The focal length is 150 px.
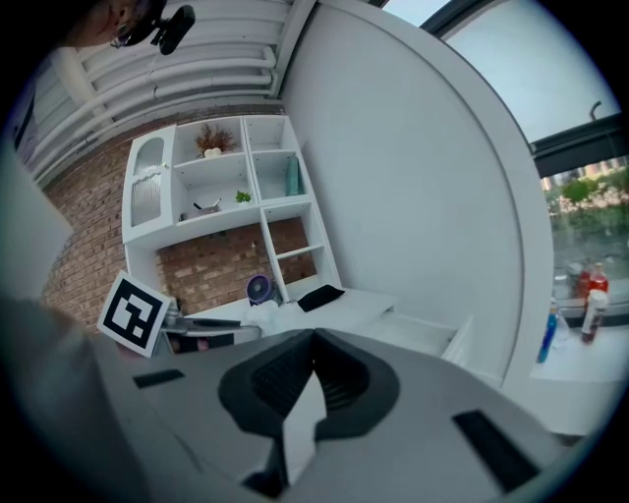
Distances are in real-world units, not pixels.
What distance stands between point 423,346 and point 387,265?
368 millimetres

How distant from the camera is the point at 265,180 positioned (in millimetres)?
901

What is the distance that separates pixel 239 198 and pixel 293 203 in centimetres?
27.4

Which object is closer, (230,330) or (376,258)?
(230,330)

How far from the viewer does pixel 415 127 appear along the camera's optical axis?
1.197ft

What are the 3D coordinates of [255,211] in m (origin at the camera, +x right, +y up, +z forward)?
(-0.307, 0.201, 0.708)

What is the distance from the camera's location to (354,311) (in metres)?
0.470

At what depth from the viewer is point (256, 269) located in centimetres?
90.7

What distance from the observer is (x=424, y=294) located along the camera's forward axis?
501 mm

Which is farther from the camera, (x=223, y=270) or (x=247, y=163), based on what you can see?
(x=223, y=270)

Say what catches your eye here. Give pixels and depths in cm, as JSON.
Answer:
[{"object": "drawer", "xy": [432, 334], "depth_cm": 30.7}]

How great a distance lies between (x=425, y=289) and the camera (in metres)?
0.496

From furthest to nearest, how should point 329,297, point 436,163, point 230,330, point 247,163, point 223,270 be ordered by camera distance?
point 223,270 > point 247,163 > point 329,297 > point 436,163 > point 230,330

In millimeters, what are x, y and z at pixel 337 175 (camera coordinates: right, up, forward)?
(120, 419, 761)

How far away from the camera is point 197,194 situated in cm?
74.2

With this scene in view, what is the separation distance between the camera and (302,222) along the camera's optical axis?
0.959m

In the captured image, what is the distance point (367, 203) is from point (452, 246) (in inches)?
15.58

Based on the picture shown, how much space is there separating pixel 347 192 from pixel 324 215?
256 millimetres
